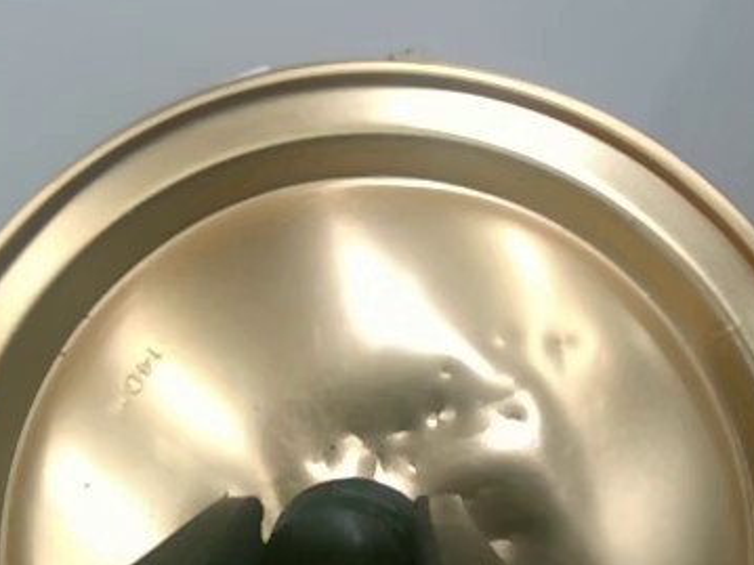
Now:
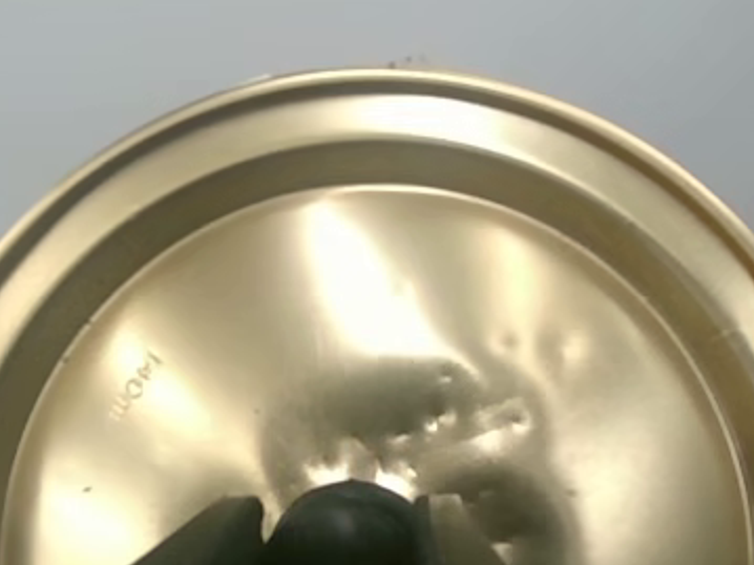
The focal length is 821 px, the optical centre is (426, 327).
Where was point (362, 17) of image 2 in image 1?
out of view
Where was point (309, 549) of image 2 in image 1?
moved
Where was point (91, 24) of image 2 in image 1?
out of view
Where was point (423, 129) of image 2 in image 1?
moved
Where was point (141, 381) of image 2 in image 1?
moved
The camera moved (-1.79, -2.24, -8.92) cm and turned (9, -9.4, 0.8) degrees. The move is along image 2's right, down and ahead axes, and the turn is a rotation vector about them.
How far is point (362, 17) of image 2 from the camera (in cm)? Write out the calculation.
Match in image 1: out of view, so can't triangulate
Estimated depth: about 45.3 cm
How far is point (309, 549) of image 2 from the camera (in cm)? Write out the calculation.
Match in image 1: it moved, so can't triangulate
Estimated depth: about 12.0 cm
